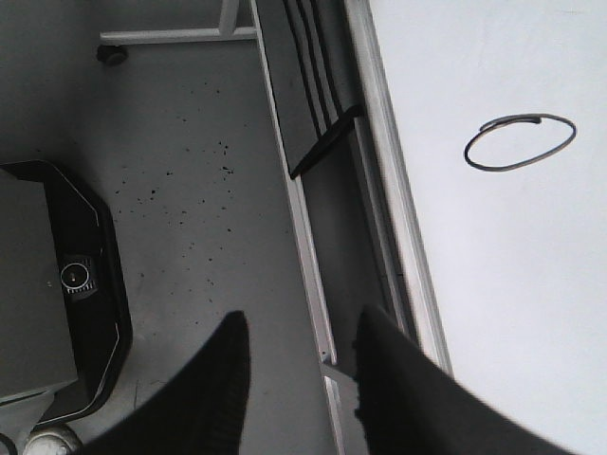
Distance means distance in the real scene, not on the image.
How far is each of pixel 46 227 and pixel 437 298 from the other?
30.28 inches

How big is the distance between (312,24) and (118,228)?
72.7 cm

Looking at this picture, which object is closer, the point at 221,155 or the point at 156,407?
the point at 156,407

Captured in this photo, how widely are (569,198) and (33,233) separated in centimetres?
81.9

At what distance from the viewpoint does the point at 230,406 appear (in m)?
0.10

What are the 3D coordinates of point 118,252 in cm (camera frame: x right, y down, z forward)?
(-41.9, 7.8, 103.4)

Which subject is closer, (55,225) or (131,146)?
(55,225)

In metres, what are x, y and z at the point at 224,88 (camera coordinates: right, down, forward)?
(-0.209, -0.325, 1.175)

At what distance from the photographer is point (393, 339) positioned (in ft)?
0.31

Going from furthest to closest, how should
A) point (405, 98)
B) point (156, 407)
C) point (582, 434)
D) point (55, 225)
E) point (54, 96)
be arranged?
point (54, 96) → point (55, 225) → point (405, 98) → point (582, 434) → point (156, 407)

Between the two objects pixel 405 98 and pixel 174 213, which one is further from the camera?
pixel 174 213

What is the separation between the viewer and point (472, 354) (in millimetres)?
321

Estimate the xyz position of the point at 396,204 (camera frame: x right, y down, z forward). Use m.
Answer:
(0.068, -0.010, 0.352)

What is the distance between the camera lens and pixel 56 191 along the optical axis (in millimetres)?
927

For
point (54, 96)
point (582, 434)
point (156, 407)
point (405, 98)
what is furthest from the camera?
point (54, 96)

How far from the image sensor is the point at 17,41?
1.08 meters

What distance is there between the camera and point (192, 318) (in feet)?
3.49

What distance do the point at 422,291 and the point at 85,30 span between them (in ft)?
3.65

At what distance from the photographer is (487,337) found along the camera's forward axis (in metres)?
0.31

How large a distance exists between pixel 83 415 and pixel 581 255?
0.97m

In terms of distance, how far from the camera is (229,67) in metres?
1.19

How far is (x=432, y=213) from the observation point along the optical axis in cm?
33.6

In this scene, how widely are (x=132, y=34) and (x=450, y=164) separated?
1007 millimetres
